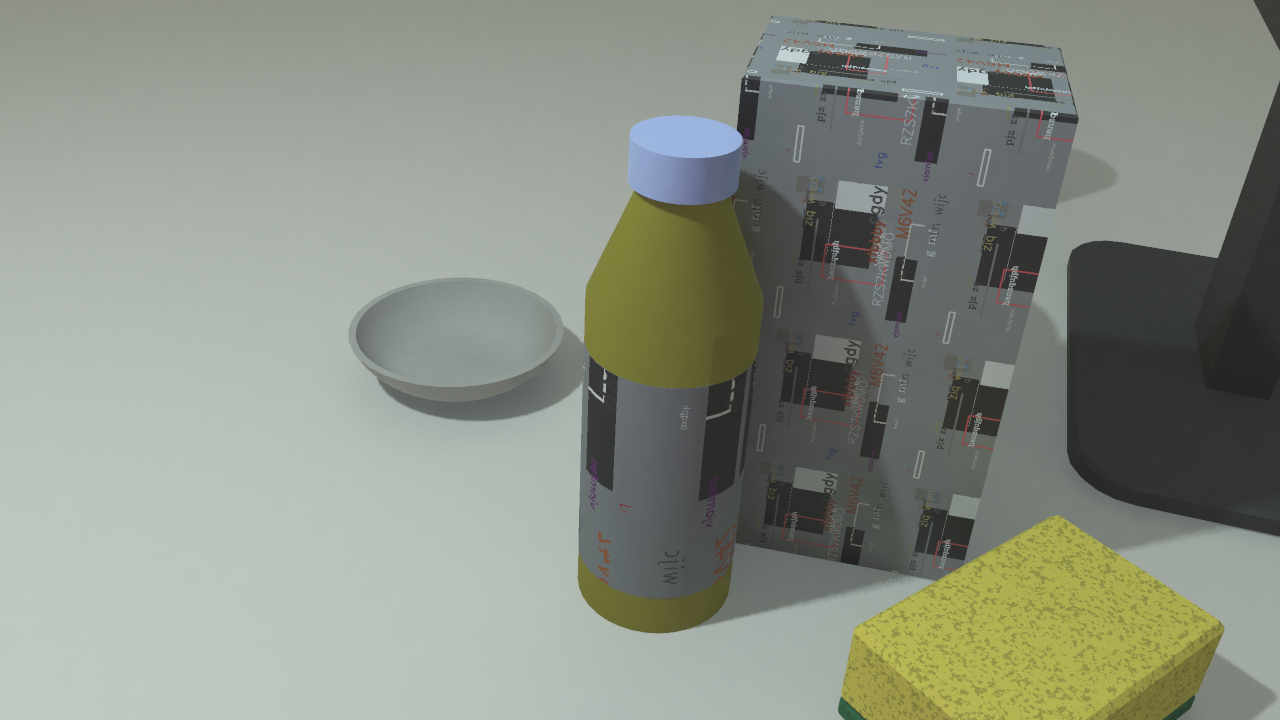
What is the distance between the camera and the point at [392, 323], in cm? Answer in JSON.
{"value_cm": 50.4}
farther from camera: the bottle at [668, 384] or the bowl at [456, 337]? Answer in JSON.
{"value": "bowl"}
Guess how far the box at [889, 278] is from the lens. Answer in cm. Answer in JSON.
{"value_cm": 34.6}
For this image, is the sponge at [1033, 640] less than 70 centimetres away from the camera? Answer in JSON.
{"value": true}
Is the point at [602, 156] or the point at [703, 119] the nearer one? Answer in JSON.
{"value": "point at [703, 119]"}
